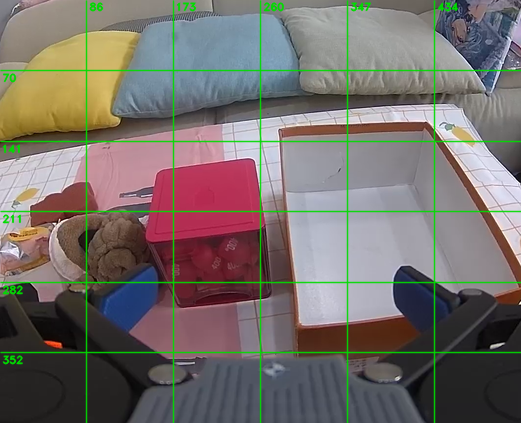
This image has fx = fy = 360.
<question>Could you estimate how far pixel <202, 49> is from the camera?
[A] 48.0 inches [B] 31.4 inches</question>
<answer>B</answer>
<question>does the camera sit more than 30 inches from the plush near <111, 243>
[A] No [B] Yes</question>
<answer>A</answer>
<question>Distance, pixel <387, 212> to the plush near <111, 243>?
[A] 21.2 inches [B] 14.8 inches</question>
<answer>B</answer>
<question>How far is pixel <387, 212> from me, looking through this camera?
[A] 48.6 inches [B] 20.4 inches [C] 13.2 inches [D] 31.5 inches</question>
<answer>B</answer>
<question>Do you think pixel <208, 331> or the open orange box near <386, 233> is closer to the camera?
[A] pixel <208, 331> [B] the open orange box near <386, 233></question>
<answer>A</answer>
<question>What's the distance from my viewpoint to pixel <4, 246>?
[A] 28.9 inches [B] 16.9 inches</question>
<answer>B</answer>
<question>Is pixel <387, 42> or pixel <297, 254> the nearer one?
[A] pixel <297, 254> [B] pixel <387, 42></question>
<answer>A</answer>
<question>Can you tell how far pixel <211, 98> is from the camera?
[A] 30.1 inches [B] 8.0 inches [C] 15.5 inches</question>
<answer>A</answer>
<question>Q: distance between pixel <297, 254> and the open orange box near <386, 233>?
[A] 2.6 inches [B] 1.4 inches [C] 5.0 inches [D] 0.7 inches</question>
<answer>C</answer>
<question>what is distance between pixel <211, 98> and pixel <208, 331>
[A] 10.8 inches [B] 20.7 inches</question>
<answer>B</answer>
